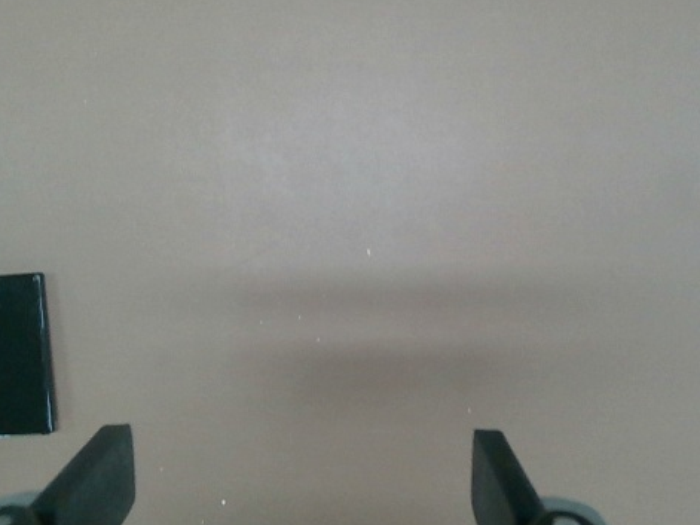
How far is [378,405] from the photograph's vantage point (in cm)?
56.0

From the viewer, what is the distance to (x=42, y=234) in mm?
551

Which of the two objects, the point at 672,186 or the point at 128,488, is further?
the point at 672,186

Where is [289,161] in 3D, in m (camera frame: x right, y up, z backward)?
(-0.058, 0.096, -0.542)

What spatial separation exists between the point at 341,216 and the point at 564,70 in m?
0.25

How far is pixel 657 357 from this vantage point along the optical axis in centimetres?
55.3

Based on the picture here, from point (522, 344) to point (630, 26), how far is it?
31.6cm

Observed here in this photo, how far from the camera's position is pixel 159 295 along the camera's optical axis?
55.5 centimetres

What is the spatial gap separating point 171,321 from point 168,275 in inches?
1.76

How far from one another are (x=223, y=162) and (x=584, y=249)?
13.88 inches

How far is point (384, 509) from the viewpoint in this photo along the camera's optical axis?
0.57 metres

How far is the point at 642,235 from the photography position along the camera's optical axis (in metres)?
0.54

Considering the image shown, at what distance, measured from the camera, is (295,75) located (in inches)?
21.03

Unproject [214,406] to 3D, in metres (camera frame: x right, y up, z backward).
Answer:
(-0.131, -0.139, -0.564)

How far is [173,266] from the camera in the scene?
1.812 ft

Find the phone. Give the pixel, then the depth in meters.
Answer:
(14,354), 0.558 meters

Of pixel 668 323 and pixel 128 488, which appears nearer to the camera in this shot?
pixel 128 488
